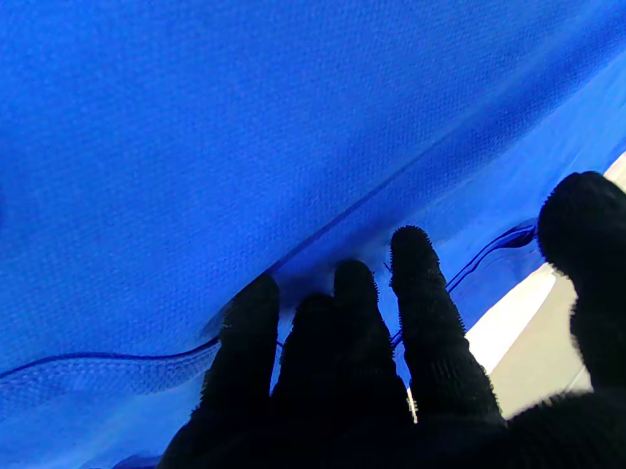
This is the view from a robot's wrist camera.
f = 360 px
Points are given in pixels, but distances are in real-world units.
Between the spot at pixel (130, 154) and the spot at pixel (79, 40), how far is it? No need to be exact.
approx. 1 inch

Depth reading at the spot at pixel (79, 40)? No need to be exact.
approx. 3 inches

So how far away from us is the spot at pixel (8, 245) in this picture? No need to be exact.
approx. 4 inches

I'd like the distance from the camera to the spot at pixel (233, 161). No need to be exact.
approx. 4 inches

So how far away from us is the spot at pixel (318, 200) in this picture? No need to be exact.
approx. 5 inches

How far is the spot at pixel (162, 235) from me, looking through this camera? No need to be exact.
approx. 4 inches

